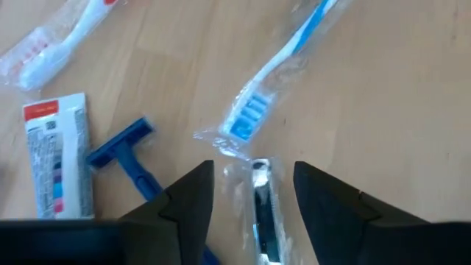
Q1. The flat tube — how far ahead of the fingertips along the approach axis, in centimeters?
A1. 2.5 cm from the fingertips.

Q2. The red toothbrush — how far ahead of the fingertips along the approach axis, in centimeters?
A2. 5.8 cm from the fingertips.

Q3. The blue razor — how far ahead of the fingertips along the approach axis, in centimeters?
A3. 2.9 cm from the fingertips.

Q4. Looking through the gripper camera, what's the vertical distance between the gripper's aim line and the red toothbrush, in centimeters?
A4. Go 5.3 cm up.

